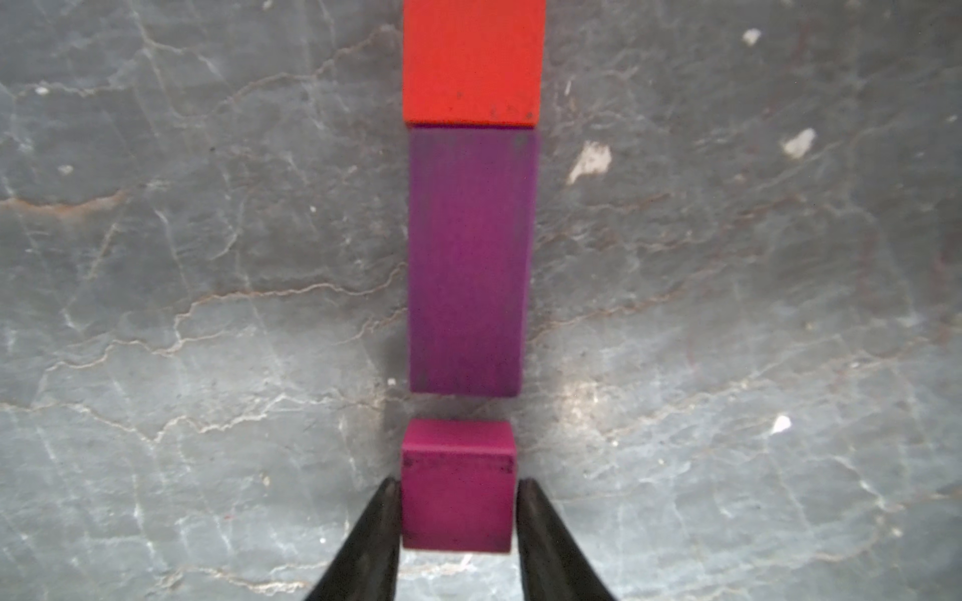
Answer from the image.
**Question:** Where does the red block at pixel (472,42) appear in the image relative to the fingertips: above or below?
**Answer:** Above

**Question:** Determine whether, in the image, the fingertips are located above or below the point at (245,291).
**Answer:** Below

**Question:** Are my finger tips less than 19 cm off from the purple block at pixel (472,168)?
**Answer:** Yes

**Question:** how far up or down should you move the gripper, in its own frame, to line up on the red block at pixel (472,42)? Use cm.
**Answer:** 10.1 cm up

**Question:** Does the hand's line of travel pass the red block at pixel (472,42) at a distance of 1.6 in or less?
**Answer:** No

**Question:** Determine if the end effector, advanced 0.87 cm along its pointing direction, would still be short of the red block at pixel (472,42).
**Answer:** Yes

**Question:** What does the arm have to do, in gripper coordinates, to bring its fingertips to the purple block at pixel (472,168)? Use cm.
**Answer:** 0.1 cm to the right, 7.9 cm up, 1.6 cm forward

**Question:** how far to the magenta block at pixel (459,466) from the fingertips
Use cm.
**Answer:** 1.4 cm

